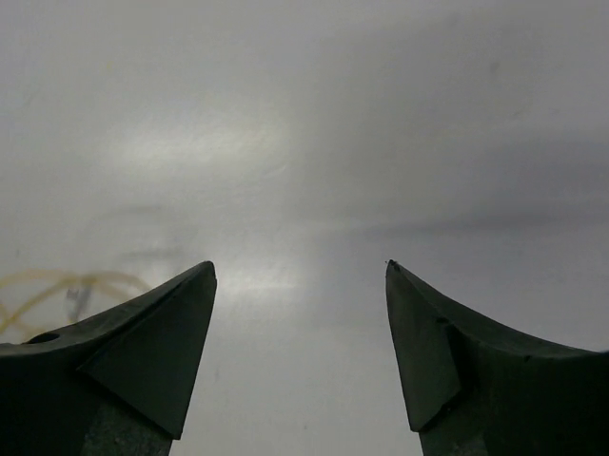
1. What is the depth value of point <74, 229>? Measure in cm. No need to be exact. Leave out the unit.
26
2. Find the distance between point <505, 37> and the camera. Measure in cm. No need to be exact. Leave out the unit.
21
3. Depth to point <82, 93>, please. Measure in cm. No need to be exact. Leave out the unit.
24
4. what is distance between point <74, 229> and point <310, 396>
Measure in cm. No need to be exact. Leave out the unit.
20
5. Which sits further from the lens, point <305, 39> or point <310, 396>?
point <310, 396>
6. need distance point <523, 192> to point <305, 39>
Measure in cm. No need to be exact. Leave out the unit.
16
